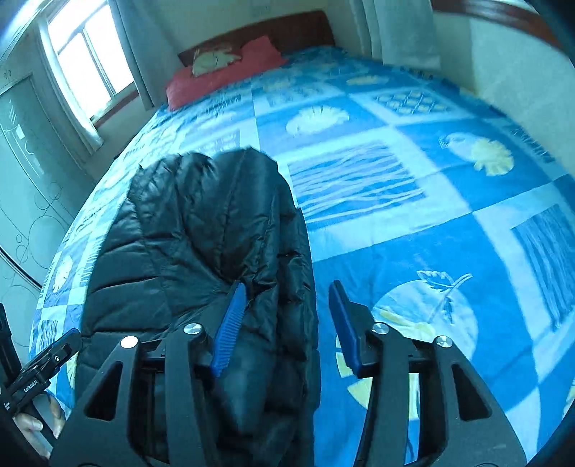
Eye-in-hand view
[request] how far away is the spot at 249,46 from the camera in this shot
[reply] 1.10 metres
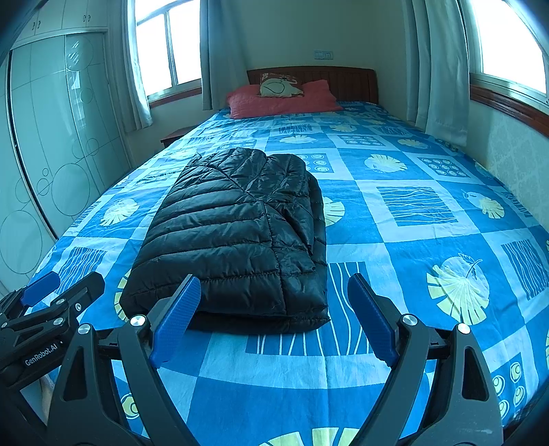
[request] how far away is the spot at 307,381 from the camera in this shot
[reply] 0.16 metres
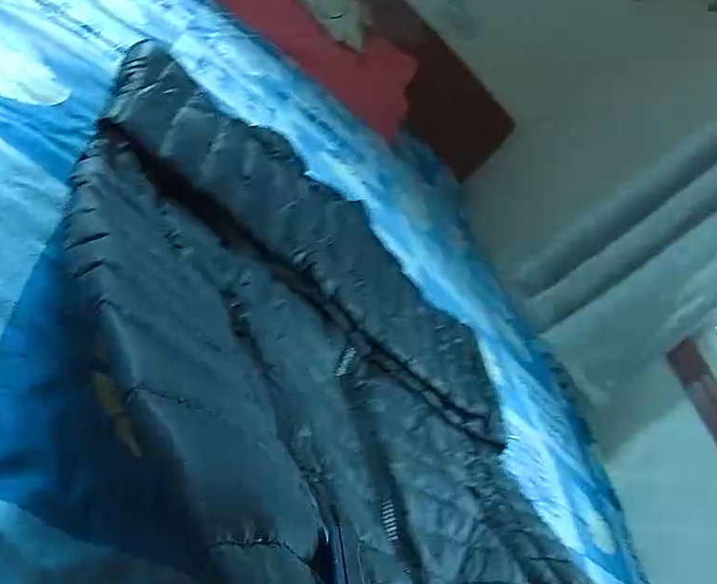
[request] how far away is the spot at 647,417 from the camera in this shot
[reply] 1.13 metres
